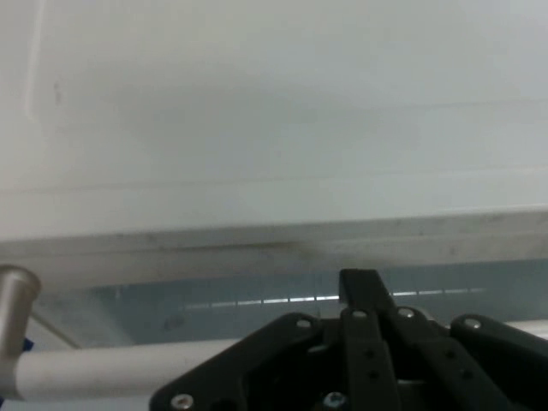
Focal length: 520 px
<question>Range to the surface at (145, 360)? Tell me briefly.</question>
<answer>Roughly 193mm.</answer>
<question>Which is more close to camera, the surface at (162, 123) or the surface at (3, 347)? Tell me briefly.</question>
<answer>The surface at (3, 347).</answer>
<question>distance camera the surface at (354, 205)
Answer in a sentence.</question>
<answer>That's 207mm.</answer>
<question>Let me know the depth of the surface at (63, 113). Tell me briefly.</question>
<answer>230mm, roughly.</answer>
<question>Along the viewing direction, how far away is the surface at (203, 157)? Answer in a sentence.</question>
<answer>The surface at (203, 157) sits about 218mm away.</answer>
<question>Distance of the surface at (407, 140) from the lens? Tell me briefly.</question>
<answer>Roughly 223mm from the viewpoint.</answer>
